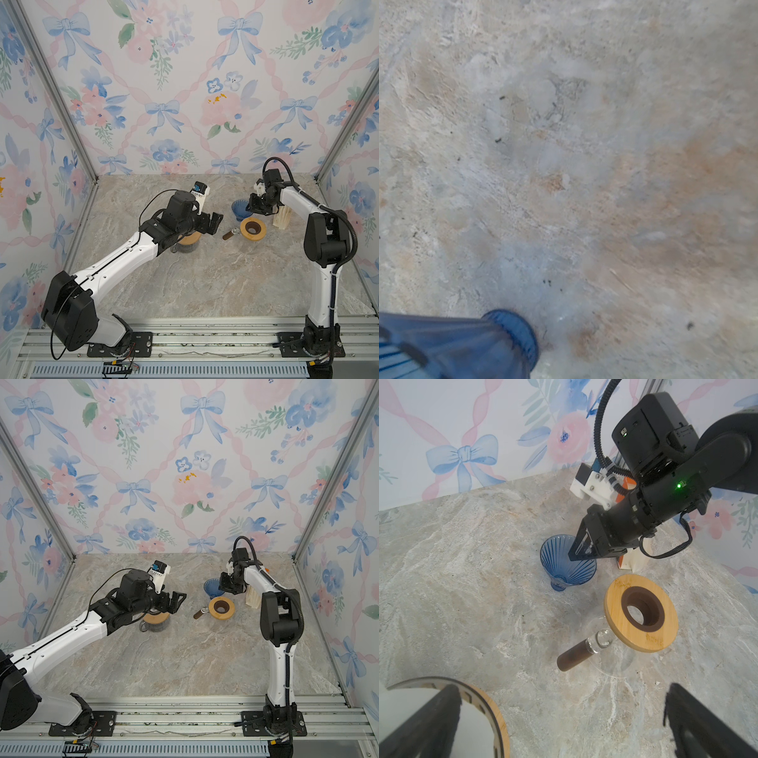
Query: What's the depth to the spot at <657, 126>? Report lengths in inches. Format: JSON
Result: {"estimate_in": 4.8}
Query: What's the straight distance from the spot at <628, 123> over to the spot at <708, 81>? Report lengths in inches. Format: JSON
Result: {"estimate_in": 1.1}
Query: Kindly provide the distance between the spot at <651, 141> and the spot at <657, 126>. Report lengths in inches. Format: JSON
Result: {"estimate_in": 0.2}
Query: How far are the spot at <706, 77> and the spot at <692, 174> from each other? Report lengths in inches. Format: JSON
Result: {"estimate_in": 1.2}
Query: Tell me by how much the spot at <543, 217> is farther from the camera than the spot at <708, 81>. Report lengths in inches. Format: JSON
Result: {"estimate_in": 0.8}
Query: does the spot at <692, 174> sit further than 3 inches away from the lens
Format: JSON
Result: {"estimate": true}
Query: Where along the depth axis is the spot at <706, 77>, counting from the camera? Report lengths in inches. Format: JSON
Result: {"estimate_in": 4.6}
